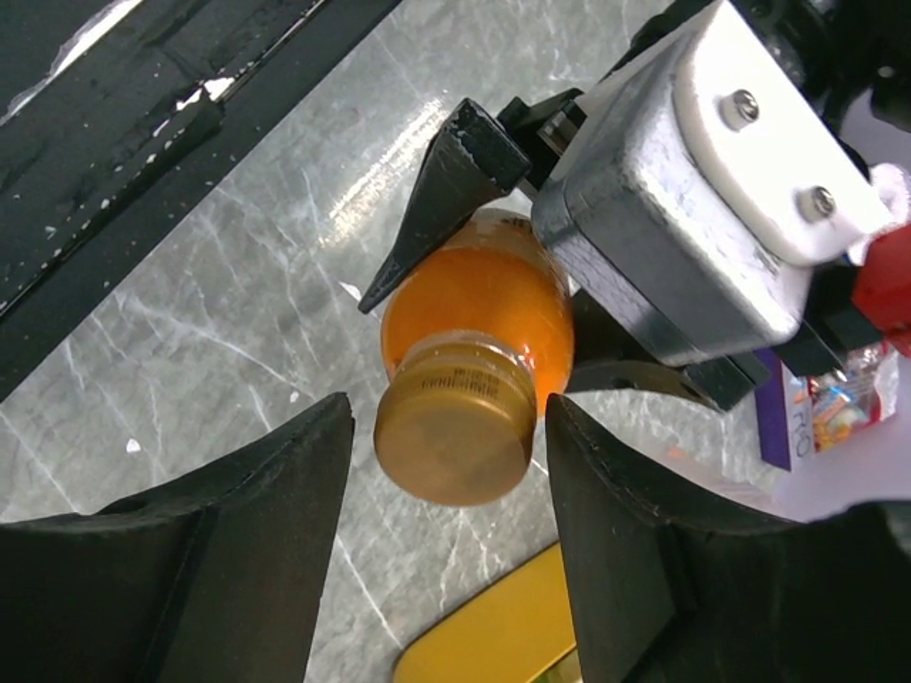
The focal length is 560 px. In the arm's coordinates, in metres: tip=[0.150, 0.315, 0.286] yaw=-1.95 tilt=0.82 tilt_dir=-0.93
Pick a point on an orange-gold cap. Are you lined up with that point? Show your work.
Orange-gold cap: at (457, 413)
Where the gripper would land if it went straight down: (446, 407)
Offset right in the image ≈ -0.006 m
Offset up in the image ≈ 0.005 m
Image right, in the arm's axes = (cos(yaw), sin(yaw)) = (cos(-1.95), sin(-1.95)) = (-0.370, -0.929)
Image up, in the arm's axes = (-sin(yaw), cos(yaw)) = (0.929, -0.370)
Move = offset right × image right + offset up × image up = -0.006 × (-0.370, -0.929) + 0.005 × (0.929, -0.370) = (0.007, 0.004) m
Goal = tip + move = (0.150, 0.315) + (0.007, 0.004) = (0.157, 0.319) m
Distance to move = √(0.007² + 0.004²) = 0.008 m
Lined up (within 0.02 m)? 0.008 < 0.02, so yes
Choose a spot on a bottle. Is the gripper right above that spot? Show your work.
Bottle: at (476, 333)
Where the gripper would land if it went straight down: (446, 407)
Offset right in the image ≈ 0.010 m
Offset up in the image ≈ 0.019 m
Image right, in the arm's axes = (cos(yaw), sin(yaw)) = (cos(-1.95), sin(-1.95)) = (-0.370, -0.929)
Image up, in the arm's axes = (-sin(yaw), cos(yaw)) = (0.929, -0.370)
Move = offset right × image right + offset up × image up = 0.010 × (-0.370, -0.929) + 0.019 × (0.929, -0.370) = (0.014, -0.016) m
Goal = tip + move = (0.150, 0.315) + (0.014, -0.016) = (0.164, 0.299) m
Distance to move = √(0.014² + (-0.016)²) = 0.021 m
Lined up (within 0.02 m)? 0.021 ≥ 0.02, so no
